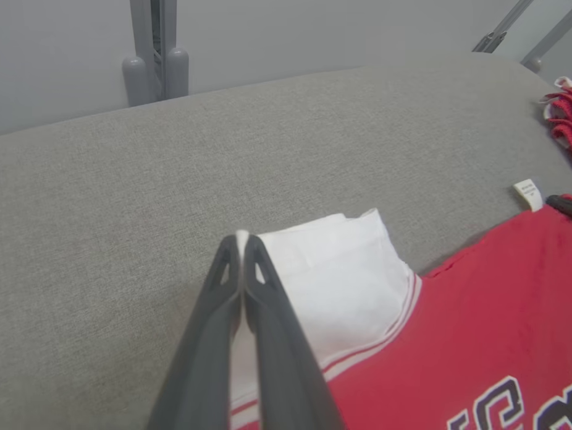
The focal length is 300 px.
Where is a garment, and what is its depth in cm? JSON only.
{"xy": [509, 358], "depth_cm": 20.3}
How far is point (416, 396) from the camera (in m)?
0.179
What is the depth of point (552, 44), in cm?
75.4
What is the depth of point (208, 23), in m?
0.514
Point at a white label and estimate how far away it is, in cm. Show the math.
Location: (525, 188)
Edge pixels: (521, 182), (541, 207)
Apparent span = sqrt((541 - 521)^2 + (207 - 182)^2) = 32 px
Actual span ≈ 3.1 cm
Distance = focal length * actual span / apparent span = 300 * 3.1 / 32 = 29.1 cm
